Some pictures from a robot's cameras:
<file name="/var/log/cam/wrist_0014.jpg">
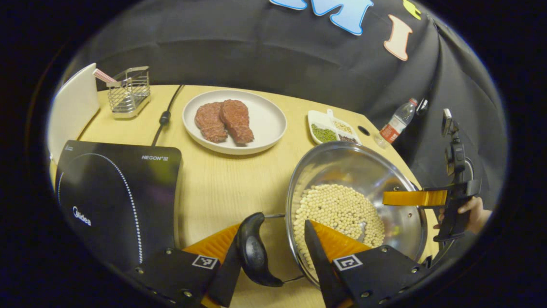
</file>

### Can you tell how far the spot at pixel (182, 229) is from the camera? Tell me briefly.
Estimated at 0.140 meters.

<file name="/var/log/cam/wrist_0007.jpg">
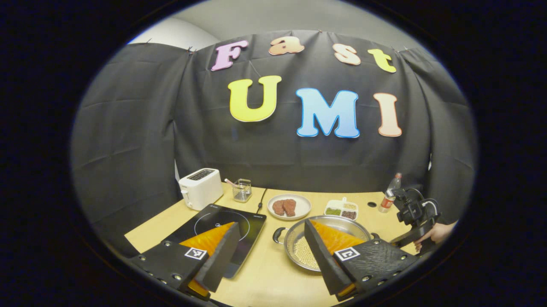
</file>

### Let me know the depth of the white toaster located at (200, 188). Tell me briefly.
Maybe 0.547 meters.

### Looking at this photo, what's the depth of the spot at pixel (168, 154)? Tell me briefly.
Around 0.825 meters.

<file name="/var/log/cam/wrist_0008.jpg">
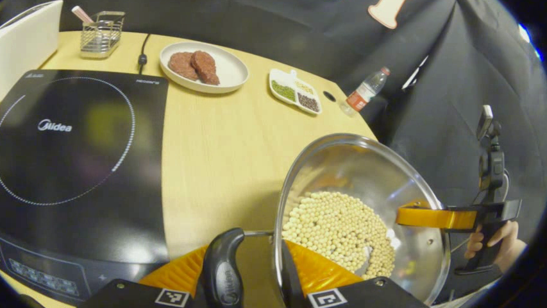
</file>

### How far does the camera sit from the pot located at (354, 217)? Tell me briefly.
Close to 0.245 meters.

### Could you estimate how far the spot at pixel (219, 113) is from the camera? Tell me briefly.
I'd estimate 0.362 meters.

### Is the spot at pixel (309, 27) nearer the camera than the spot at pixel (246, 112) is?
No

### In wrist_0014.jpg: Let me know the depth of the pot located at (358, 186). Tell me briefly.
Its depth is about 0.242 meters.

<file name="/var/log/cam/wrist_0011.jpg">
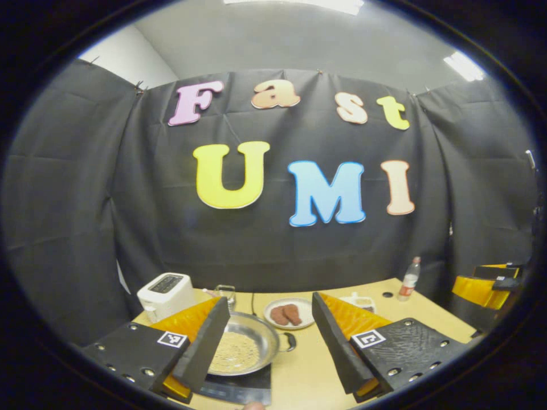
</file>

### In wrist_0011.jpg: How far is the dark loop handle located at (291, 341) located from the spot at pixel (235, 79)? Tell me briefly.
1.321 meters or so.

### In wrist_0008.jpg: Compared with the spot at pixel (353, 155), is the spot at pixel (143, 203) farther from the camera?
No

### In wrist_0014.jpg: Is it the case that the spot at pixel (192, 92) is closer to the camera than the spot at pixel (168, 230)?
No

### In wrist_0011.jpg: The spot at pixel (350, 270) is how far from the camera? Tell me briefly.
I'd say 0.774 meters.

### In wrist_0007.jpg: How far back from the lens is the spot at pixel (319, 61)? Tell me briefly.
That's 0.587 meters.

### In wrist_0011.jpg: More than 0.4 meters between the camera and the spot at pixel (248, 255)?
Yes

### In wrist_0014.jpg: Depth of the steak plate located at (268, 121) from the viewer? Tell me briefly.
It's about 0.333 meters away.

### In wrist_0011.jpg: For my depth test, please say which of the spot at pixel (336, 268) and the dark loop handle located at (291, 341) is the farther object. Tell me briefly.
The spot at pixel (336, 268) is further.

